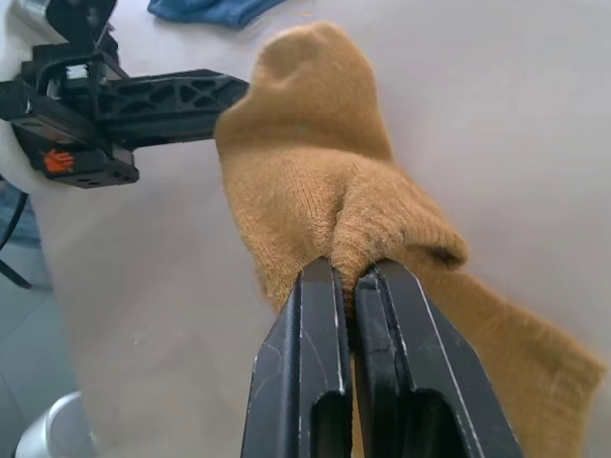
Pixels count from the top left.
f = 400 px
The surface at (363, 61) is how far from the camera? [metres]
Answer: 0.154 metres
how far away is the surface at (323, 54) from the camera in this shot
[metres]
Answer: 0.151 metres
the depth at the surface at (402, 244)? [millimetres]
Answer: 93 millimetres
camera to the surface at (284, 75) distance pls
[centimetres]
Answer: 15.5 centimetres
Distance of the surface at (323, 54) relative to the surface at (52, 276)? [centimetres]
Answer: 23.2 centimetres
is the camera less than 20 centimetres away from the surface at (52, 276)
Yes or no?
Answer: No
